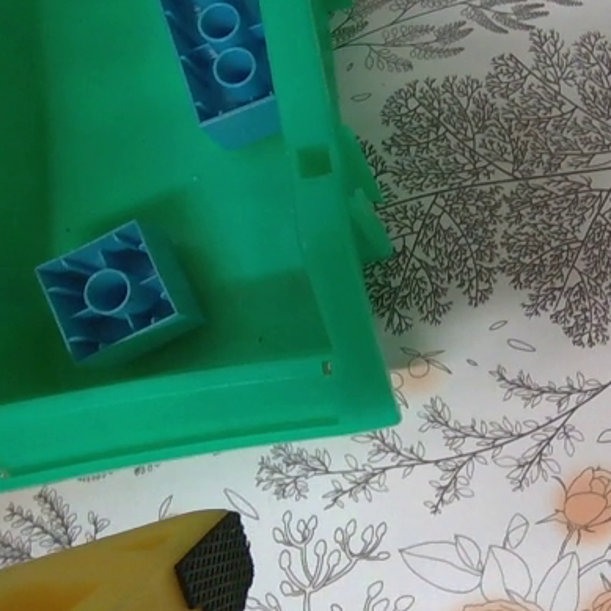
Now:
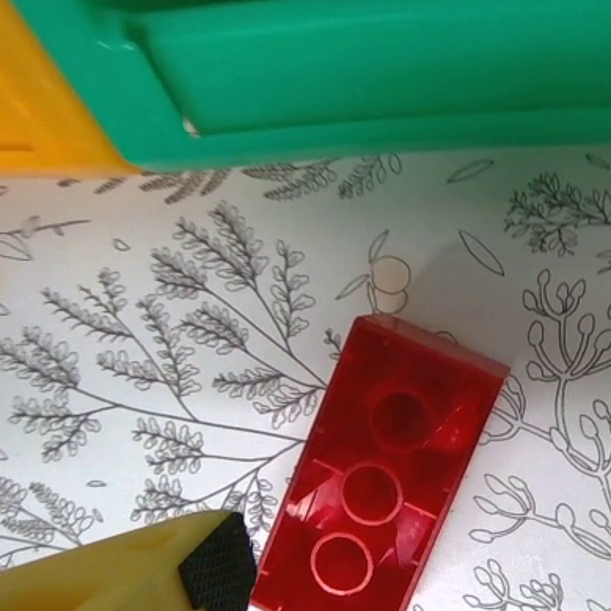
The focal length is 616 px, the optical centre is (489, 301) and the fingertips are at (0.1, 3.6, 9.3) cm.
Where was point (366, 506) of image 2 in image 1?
out of view
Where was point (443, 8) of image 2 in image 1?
[157, 391]
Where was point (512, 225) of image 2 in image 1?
[262, 481]
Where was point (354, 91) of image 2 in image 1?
[111, 439]
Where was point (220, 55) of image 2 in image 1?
[15, 432]
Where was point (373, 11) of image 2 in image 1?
[112, 398]
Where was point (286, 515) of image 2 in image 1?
out of view
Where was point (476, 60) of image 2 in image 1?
[186, 414]
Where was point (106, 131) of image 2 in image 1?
out of view
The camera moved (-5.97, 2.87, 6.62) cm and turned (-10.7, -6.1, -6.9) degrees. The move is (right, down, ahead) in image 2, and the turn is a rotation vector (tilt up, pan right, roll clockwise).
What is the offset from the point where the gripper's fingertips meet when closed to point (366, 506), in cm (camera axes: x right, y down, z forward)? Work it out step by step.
Match in image 1: out of view, so can't triangulate
Depth by eye ≈ 12.4 cm
Right of the camera = (x - centre x) * depth / focal length = (366 - 489) * 12.4 / 616 = -2.5 cm
Down from the camera = (y - centre y) * depth / focal length = (506 - 301) * 12.4 / 616 = 4.1 cm
From the fingertips = (right, down, depth) - fingertips = (-2.5, 4.1, 12.4) - (0.1, 3.6, 9.3) = (-2.6, 0.5, 3.1) cm
Between the fingers? no
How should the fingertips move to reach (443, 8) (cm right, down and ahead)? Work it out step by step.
Match in image 1: (157, 391)
Lens distortion: small
Corrected for the turn = (157, 391) rotated by (10.7, 6.1, 6.9) degrees = (237, 239)
Disparity in y = 239 - 8 = 231 px
Pixels from centre = 239 - 301 = -62 px
Depth = (focal length * move down - pixels from centre * move ahead) / disparity = (616 * 2.87 - (-62) * 6.62) / 231 = (1767.92 - (-410.44)) / 231 = 2178.36 / 231 = 9.4 cm
Right of the camera = (x - centre x) * depth / focal length = (443 - 489) * 9.4 / 616 = -0.7 cm
Down from the camera = (y - centre y) * depth / focal length = (8 - 301) * 9.4 / 616 = -4.5 cm
From the fingertips = (right, down, depth) - fingertips = (-0.7, -4.5, 9.4) - (0.1, 3.6, 9.3) = (-0.8, -8.1, 0.1) cm
Between the fingers? no
